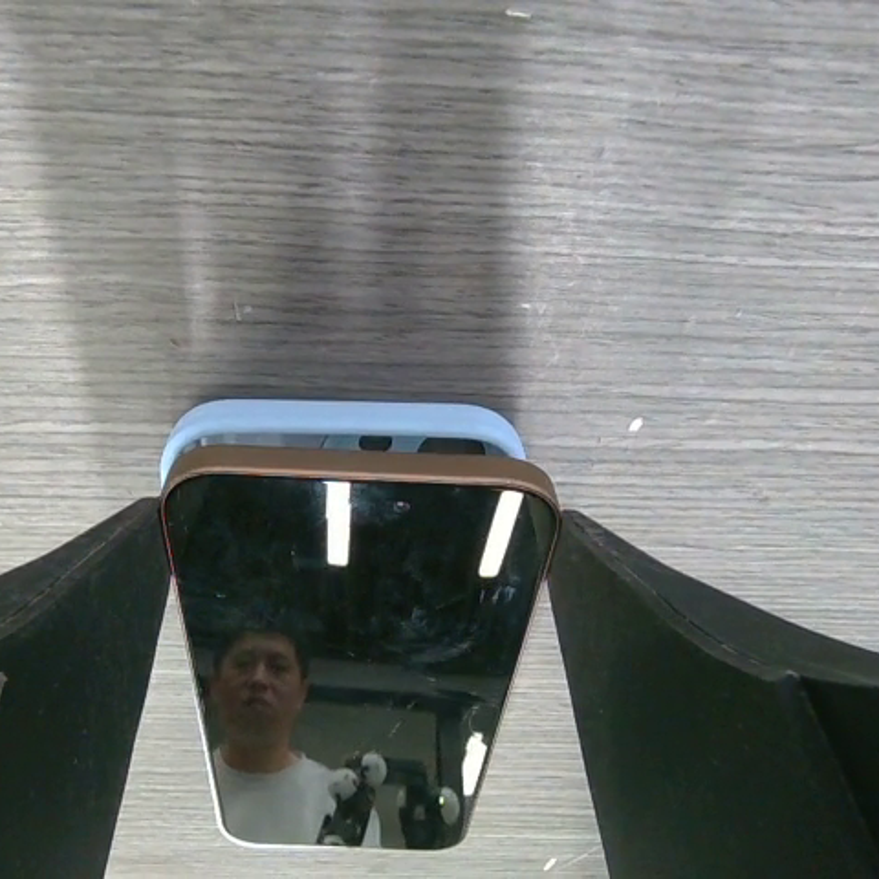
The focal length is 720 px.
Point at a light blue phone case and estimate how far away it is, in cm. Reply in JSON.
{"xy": [341, 422], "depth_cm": 15.3}
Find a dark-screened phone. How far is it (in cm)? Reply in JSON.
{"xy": [356, 678], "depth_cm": 15.7}
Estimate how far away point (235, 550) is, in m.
0.139
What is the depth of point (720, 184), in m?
0.139
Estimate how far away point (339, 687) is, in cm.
15.9
